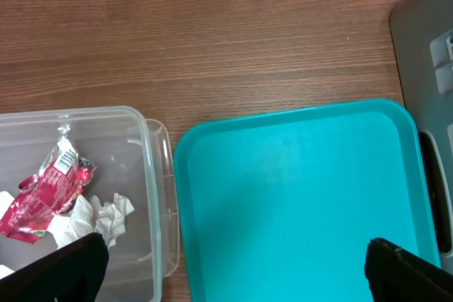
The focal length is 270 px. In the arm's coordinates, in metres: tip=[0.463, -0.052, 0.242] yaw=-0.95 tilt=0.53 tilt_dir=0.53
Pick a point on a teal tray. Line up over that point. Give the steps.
Teal tray: at (300, 179)
Where the gripper would land: (226, 193)
Offset right in the picture ≈ 0.093 m
Offset up in the picture ≈ 0.018 m
Picture right, in the arm's axes = (cos(yaw), sin(yaw)) = (cos(-0.95), sin(-0.95)) = (0.582, -0.813)
Picture up, in the arm's axes = (-sin(yaw), cos(yaw)) = (0.813, 0.582)
Move = offset right × picture right + offset up × picture up = 0.093 × (0.582, -0.813) + 0.018 × (0.813, 0.582) = (0.069, -0.065) m
Goal = tip + move = (0.463, -0.052) + (0.069, -0.065) = (0.532, -0.117) m
Length of the move = √(0.069² + (-0.065)²) = 0.095 m
Lined up already (within 0.02 m)? 0.095 ≥ 0.02, so no
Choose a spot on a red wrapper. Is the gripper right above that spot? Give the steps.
Red wrapper: at (50, 189)
Where the gripper would land: (226, 193)
Offset right in the picture ≈ -0.194 m
Offset up in the picture ≈ 0.006 m
Picture right, in the arm's axes = (cos(yaw), sin(yaw)) = (cos(-0.95), sin(-0.95)) = (0.582, -0.813)
Picture up, in the arm's axes = (-sin(yaw), cos(yaw)) = (0.813, 0.582)
Move = offset right × picture right + offset up × picture up = -0.194 × (0.582, -0.813) + 0.006 × (0.813, 0.582) = (-0.108, 0.161) m
Goal = tip + move = (0.463, -0.052) + (-0.108, 0.161) = (0.355, 0.109) m
Length of the move = √((-0.108)² + 0.161²) = 0.194 m
Lined up (within 0.02 m)? 0.194 ≥ 0.02, so no
